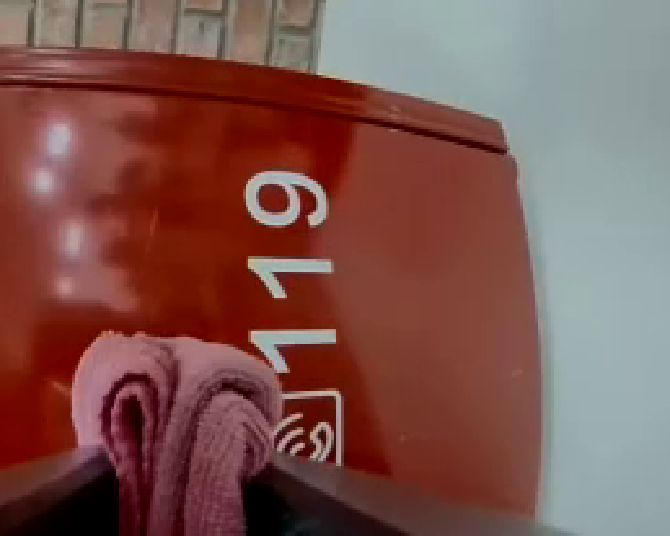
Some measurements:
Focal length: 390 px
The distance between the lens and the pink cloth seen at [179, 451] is 3.0 in.
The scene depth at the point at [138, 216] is 5.0 in.
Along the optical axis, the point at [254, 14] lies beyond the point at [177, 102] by 11.5 in.
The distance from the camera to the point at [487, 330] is 8.0 in.
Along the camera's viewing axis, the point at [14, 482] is 2.0 in out.
